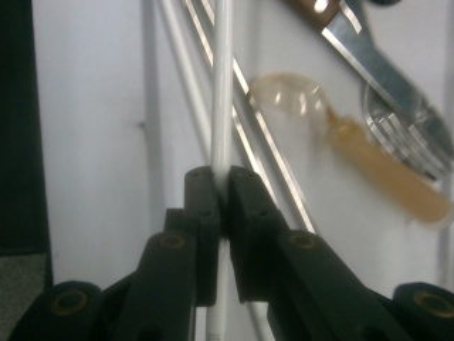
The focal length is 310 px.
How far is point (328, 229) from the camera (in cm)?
16.6
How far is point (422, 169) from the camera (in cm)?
17.0
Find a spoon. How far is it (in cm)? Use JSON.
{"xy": [285, 93], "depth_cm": 15.6}
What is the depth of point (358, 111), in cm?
16.3
